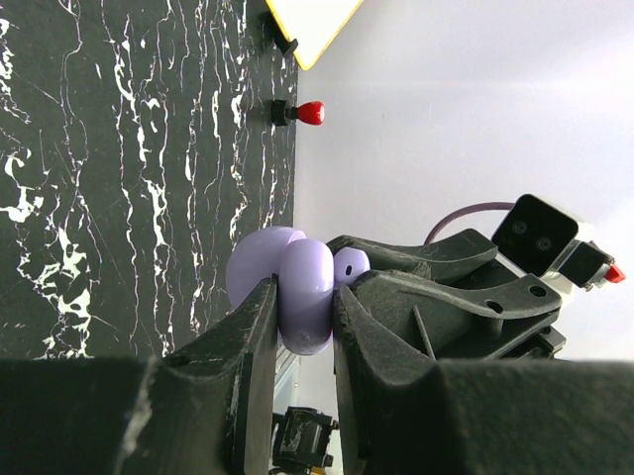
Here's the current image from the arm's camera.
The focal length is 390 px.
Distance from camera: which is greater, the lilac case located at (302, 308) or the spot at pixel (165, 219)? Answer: the spot at pixel (165, 219)
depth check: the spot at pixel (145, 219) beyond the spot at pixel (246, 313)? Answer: yes
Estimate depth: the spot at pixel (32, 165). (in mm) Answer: 242 mm
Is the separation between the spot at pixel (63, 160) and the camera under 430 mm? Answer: yes
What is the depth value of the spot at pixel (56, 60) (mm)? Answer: 251 mm
